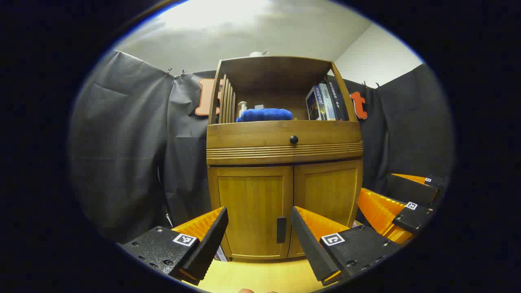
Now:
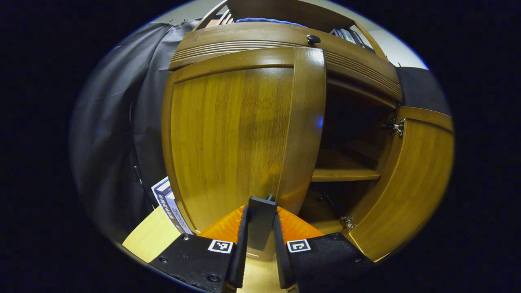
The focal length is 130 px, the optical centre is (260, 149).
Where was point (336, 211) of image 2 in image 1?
hidden
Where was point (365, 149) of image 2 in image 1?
hidden
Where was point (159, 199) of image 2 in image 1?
hidden
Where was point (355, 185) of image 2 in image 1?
hidden
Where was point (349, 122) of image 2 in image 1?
hidden
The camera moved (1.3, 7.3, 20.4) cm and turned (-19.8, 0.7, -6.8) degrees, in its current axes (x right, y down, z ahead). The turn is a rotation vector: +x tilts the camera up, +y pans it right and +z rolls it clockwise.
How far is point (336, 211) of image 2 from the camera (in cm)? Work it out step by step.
Same point in image 1: hidden, so can't triangulate
Depth ≈ 42.3 cm
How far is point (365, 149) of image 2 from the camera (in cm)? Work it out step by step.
Same point in image 1: hidden, so can't triangulate
Depth ≈ 31.6 cm
